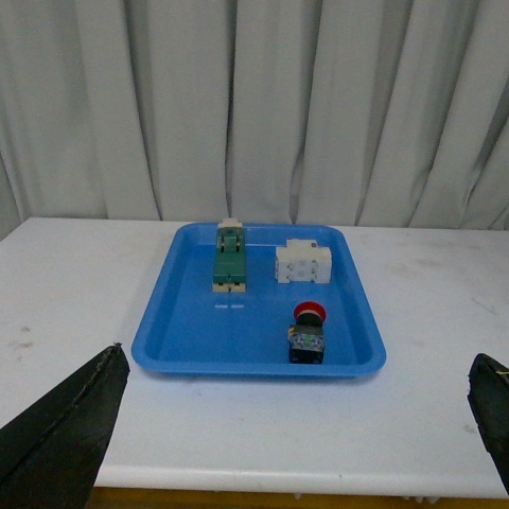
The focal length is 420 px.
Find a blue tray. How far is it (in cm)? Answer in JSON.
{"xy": [195, 331], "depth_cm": 50.7}
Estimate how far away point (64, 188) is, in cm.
73.3
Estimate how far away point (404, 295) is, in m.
0.58
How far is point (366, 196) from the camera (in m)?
0.72
